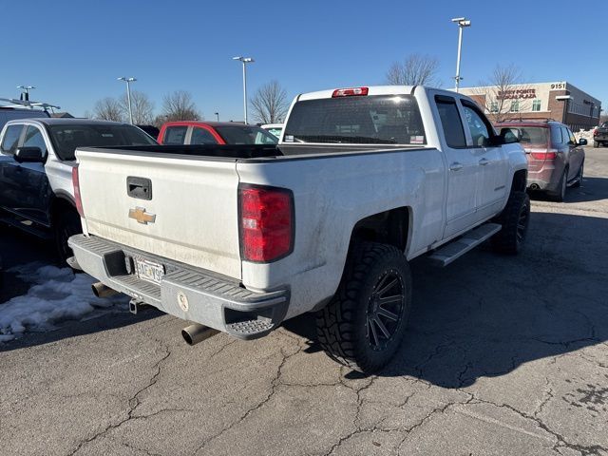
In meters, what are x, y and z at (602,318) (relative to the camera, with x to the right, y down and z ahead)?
(2.79, 0.85, 4.20)

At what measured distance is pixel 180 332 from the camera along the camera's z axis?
3.85 meters

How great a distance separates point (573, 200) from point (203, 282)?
444 inches

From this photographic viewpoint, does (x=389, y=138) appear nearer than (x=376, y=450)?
No

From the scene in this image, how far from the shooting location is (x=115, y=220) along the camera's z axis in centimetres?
317

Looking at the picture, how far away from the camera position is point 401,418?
274cm

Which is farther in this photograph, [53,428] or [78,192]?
[78,192]

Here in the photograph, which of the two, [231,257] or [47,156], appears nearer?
[231,257]

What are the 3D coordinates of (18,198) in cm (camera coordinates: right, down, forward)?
(-391, -41, 615)

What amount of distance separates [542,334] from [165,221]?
10.6 feet

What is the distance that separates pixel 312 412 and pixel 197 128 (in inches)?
294

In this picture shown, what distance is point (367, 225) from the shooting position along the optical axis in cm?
338

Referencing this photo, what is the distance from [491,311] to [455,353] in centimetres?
106

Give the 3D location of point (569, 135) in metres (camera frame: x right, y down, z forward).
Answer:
(6.86, -2.39, 11.61)

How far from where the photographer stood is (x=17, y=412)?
2.77m

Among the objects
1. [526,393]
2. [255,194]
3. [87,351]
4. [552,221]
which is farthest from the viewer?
[552,221]

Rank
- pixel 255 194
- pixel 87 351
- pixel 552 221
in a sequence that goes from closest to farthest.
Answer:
pixel 255 194, pixel 87 351, pixel 552 221

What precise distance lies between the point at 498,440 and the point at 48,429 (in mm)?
2588

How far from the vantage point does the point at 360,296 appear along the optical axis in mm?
2895

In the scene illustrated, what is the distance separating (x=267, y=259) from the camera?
2.34 metres

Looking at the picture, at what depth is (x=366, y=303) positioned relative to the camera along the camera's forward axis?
9.65 ft

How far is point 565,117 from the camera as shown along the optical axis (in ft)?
223

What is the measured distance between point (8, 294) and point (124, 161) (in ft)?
9.10
